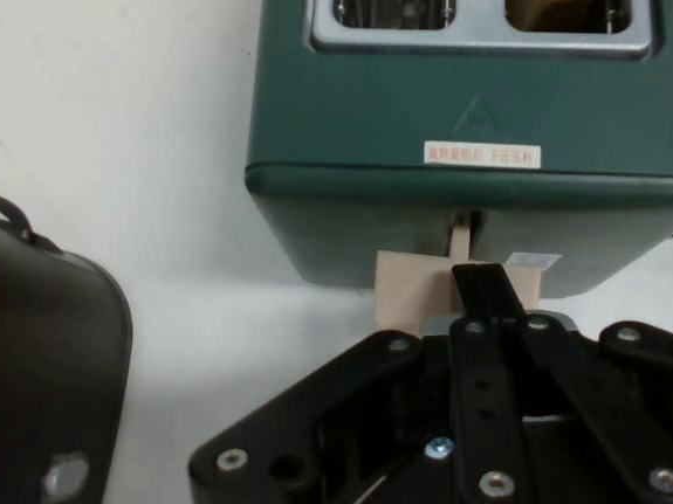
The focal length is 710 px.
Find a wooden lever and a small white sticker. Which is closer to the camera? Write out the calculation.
Wooden lever: pixel (412, 287), depth ≈ 22.0 cm
Small white sticker: pixel (481, 154), depth ≈ 18.7 cm
Depths: 18.7 < 22.0
Answer: small white sticker
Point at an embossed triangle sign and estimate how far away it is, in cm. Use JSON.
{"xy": [480, 122], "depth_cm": 18.9}
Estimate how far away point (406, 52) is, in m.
0.195
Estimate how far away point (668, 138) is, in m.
0.186
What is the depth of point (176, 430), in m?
0.317
